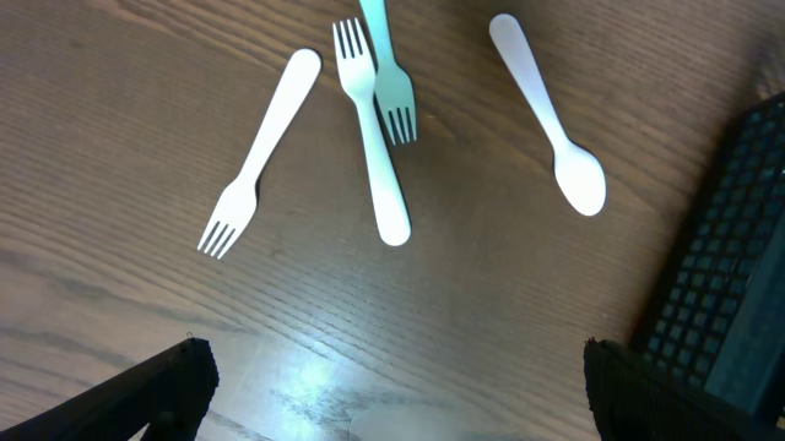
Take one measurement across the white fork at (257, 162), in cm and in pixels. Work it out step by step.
True size: about 16.3 cm
Edge pixels: (212, 254), (313, 52)
Apparent size = sqrt((313 - 212)^2 + (254 - 52)^2) = 226 px
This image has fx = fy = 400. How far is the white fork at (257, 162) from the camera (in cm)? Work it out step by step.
Depth = focal length * true size / apparent size = 400 * 16.3 / 226 = 28.8 cm
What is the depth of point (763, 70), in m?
0.294
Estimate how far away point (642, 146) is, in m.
0.292
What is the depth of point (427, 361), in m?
0.288
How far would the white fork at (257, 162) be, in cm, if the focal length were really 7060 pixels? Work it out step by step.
Depth = focal length * true size / apparent size = 7060 * 16.3 / 226 = 509.2 cm
